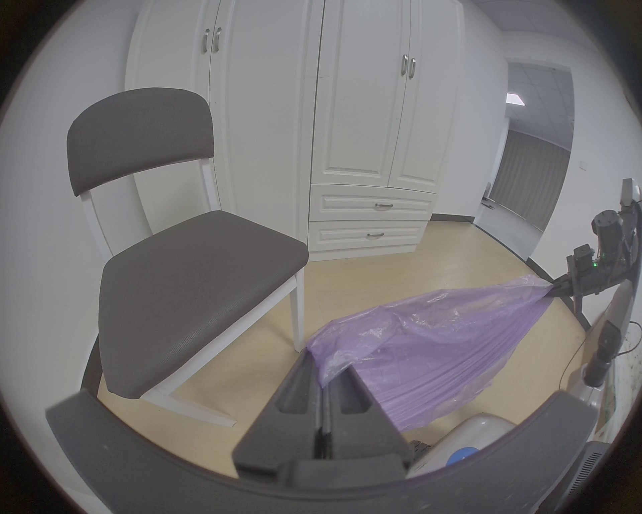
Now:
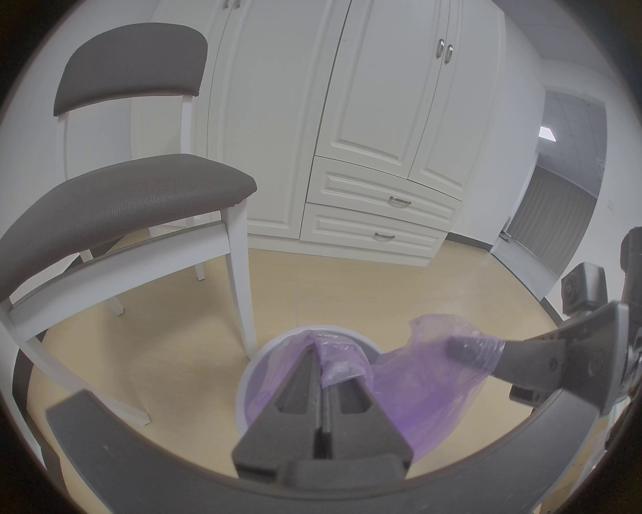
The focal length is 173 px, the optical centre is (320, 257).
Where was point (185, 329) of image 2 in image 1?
[240, 343]
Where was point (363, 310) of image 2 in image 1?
[369, 298]
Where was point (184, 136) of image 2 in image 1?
[210, 195]
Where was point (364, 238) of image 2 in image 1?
[359, 239]
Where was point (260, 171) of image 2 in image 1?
[268, 203]
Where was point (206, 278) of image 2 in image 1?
hidden
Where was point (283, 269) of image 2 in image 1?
hidden
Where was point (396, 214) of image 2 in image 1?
[382, 216]
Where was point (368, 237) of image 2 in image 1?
[362, 238]
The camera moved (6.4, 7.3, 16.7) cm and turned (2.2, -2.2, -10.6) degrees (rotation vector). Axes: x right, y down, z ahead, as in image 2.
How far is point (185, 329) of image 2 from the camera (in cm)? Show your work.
In image 1: (240, 343)
Lens distortion: too large to triangulate
Depth by eye ~ 40.5 cm
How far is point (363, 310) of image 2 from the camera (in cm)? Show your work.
In image 1: (369, 298)
Lens distortion: small
Without the rotation = (369, 298) rotated by (-2.2, 2.2, 10.6) degrees = (368, 315)
Shift in x = 368 - 363 = 5 px, too small to triangulate
Depth by eye ~ 62.3 cm
